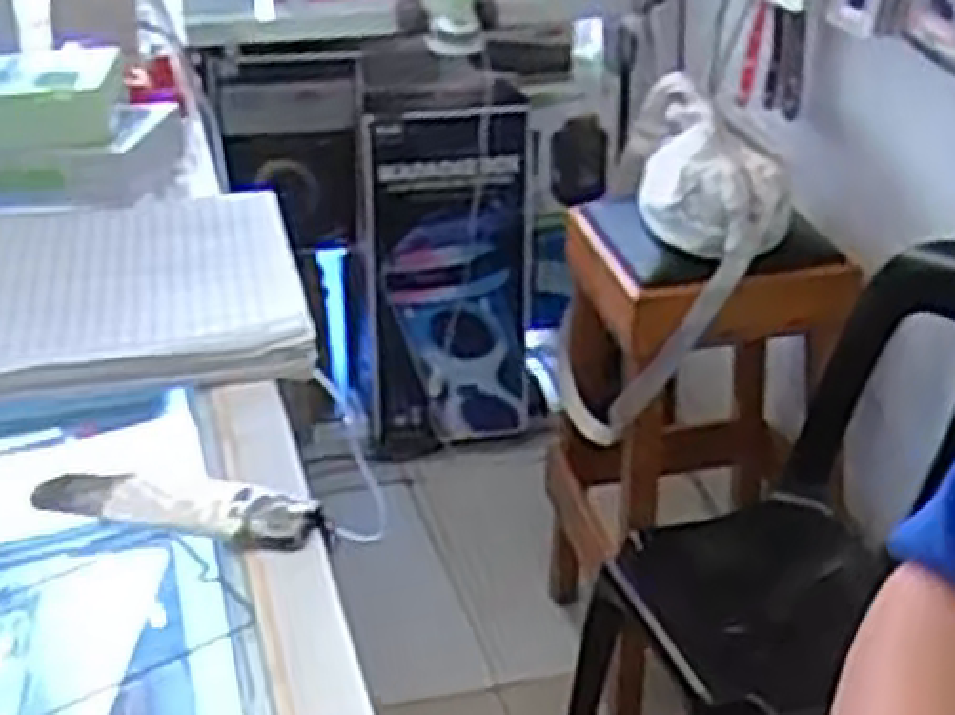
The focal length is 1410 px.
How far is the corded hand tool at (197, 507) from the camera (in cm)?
56.2
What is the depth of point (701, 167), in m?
1.78
